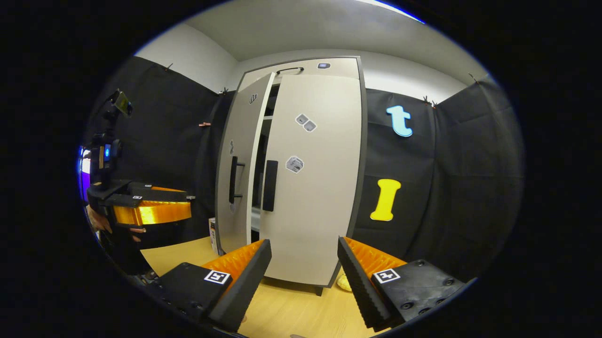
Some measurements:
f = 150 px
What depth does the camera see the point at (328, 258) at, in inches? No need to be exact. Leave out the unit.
14
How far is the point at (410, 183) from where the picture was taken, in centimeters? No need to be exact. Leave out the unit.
79
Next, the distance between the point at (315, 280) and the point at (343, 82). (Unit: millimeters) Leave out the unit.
694
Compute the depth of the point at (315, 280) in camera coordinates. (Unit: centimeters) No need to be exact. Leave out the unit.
35
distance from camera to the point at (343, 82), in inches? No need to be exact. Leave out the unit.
14
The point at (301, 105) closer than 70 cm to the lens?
Yes.
